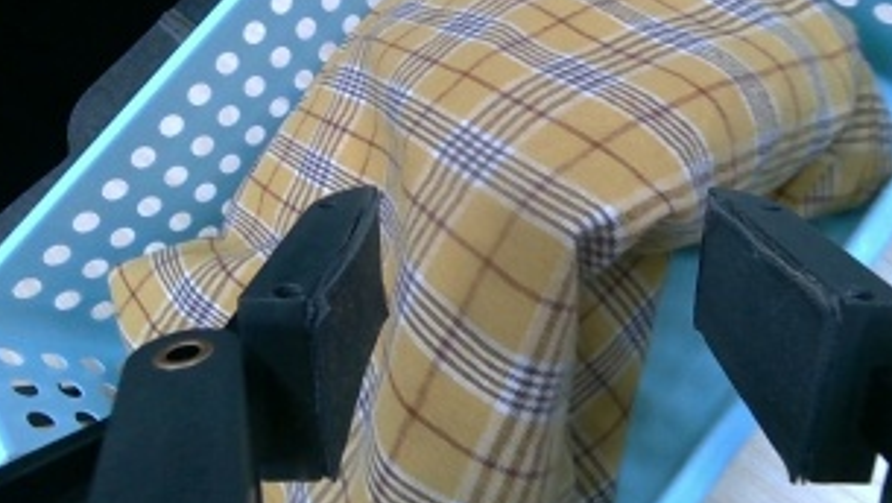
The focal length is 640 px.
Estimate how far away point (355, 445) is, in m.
0.13
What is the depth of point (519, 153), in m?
0.13
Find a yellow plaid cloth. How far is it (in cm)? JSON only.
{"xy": [565, 103], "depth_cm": 13.7}
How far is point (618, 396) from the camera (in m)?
0.20
